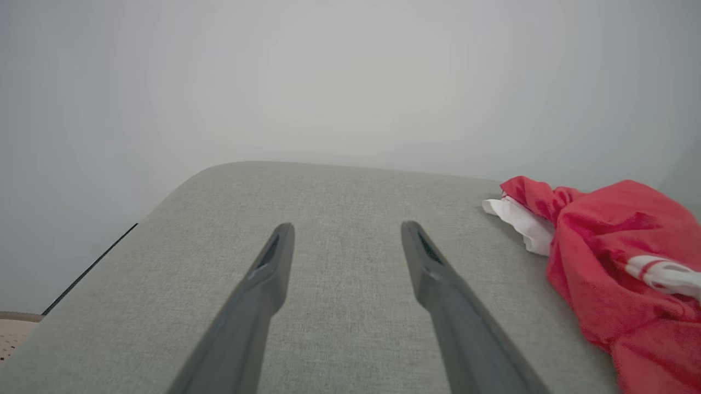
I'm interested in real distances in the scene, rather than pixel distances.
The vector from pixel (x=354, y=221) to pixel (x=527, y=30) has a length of 458 millimeters.
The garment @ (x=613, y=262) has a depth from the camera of 214 millimeters.
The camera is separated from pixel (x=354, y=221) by 320 millimeters.
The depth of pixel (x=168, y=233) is 317 millimeters.
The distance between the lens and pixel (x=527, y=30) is 453 millimeters.
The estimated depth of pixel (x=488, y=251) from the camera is 278 millimeters.
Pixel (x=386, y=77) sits 502 millimeters from the camera.
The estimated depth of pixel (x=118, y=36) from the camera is 475 millimeters.
